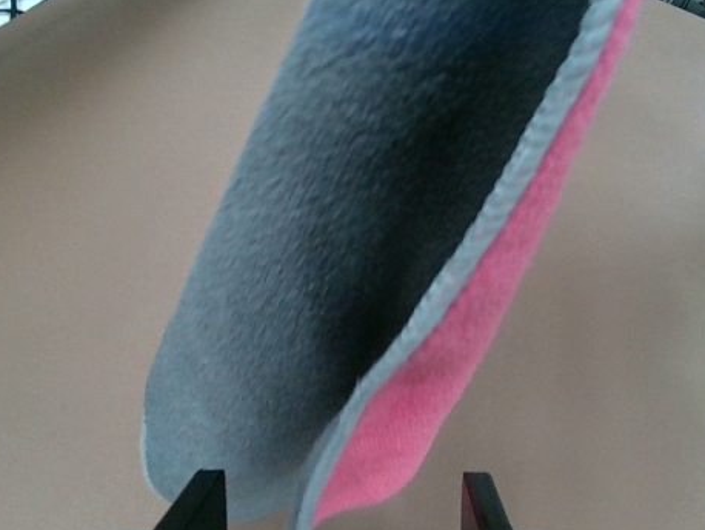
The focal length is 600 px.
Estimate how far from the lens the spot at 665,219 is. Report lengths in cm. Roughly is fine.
The camera is 70cm from the spot at 665,219.
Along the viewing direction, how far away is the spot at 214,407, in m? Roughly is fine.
0.19m.
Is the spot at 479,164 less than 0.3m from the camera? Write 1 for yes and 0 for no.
1
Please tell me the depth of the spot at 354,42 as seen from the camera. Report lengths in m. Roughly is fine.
The depth is 0.13m.
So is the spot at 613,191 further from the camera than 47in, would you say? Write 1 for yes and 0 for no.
0
